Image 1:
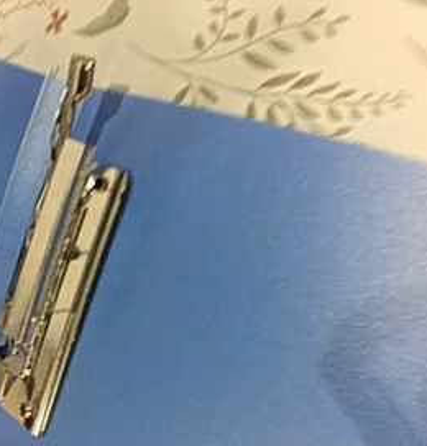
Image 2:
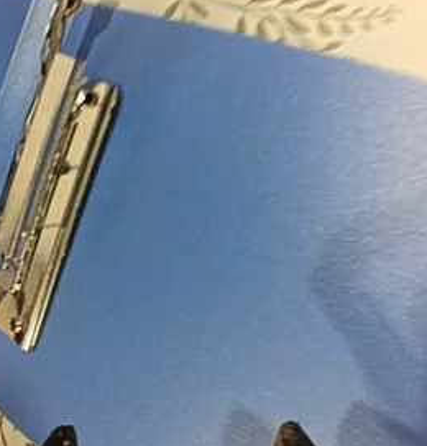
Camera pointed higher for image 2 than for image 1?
no
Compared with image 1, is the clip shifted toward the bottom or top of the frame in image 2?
top
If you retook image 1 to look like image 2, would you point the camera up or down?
down
